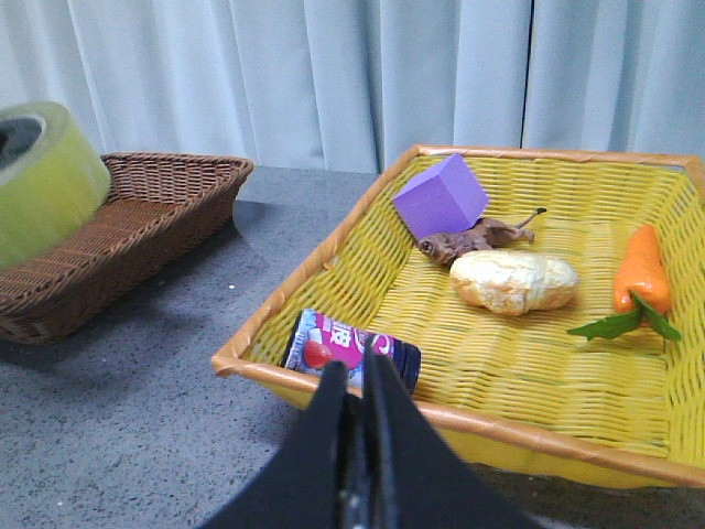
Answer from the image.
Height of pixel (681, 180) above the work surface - 2.5 inches
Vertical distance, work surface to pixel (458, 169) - 3.5 inches
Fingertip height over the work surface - 7.1 inches
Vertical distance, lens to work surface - 10.3 inches
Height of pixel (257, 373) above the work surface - 2.6 inches
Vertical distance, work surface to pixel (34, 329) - 1.2 inches
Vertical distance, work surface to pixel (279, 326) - 2.1 inches
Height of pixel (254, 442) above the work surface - 0.0 inches
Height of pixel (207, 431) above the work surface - 0.0 inches
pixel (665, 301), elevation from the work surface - 1.4 inches
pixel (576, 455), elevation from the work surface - 2.3 inches
